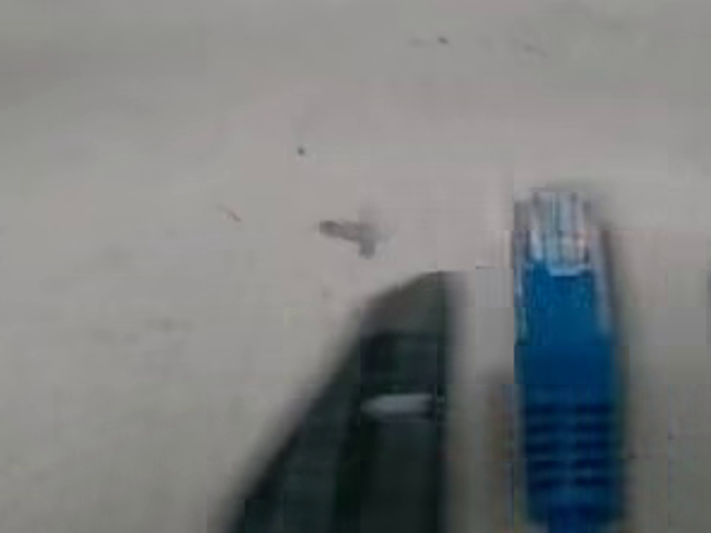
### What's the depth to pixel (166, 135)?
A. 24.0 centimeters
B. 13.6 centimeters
B.

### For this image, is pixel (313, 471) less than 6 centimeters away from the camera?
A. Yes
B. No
B.

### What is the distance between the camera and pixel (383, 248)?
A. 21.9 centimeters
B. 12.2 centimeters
B.

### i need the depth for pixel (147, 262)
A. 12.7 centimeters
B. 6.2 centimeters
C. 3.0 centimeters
A.

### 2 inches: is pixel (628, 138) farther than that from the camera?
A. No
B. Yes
B.

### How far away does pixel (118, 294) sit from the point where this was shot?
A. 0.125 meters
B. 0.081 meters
A.

